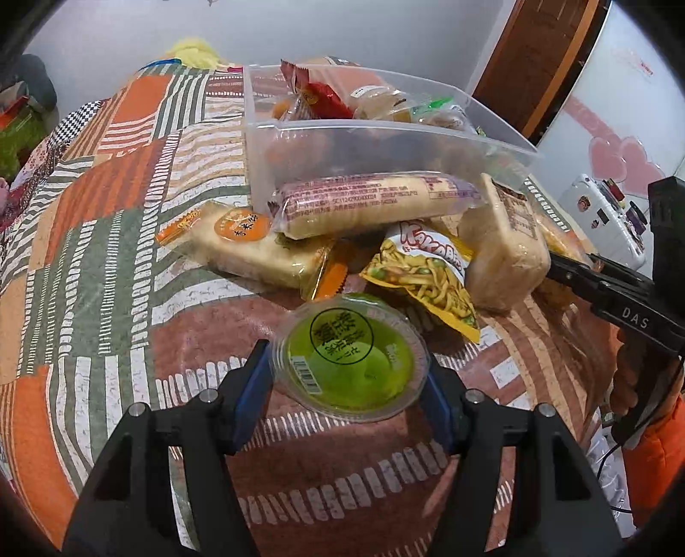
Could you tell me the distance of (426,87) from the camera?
23.8cm

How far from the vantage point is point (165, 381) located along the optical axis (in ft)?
0.346

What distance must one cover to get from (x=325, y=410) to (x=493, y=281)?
108mm

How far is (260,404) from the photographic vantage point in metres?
0.085

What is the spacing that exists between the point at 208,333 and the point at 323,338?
65 millimetres

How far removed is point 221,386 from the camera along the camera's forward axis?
0.079m

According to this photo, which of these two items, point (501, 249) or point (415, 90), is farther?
point (415, 90)

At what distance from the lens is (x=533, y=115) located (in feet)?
2.682

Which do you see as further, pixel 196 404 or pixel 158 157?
pixel 158 157

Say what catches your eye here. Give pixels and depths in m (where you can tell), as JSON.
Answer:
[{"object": "green jelly cup", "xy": [349, 364], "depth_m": 0.094}, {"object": "flat cracker pack", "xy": [252, 249], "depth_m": 0.120}, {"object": "clear plastic bin", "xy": [376, 142]}, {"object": "long cracker roll", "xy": [372, 206], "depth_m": 0.116}, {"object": "yellow noodle-snack bag", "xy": [428, 274], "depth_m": 0.117}]

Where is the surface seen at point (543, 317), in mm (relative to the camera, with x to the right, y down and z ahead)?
(143, 28, 147)

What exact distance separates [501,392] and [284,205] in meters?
0.143

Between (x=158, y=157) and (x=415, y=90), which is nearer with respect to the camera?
(x=158, y=157)

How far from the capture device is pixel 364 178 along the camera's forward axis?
121 mm

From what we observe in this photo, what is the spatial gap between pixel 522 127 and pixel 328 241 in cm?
206.8

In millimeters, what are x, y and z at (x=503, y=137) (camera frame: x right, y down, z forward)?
(167, -146, 209)

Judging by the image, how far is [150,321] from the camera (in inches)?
4.89

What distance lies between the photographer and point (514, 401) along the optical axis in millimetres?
110
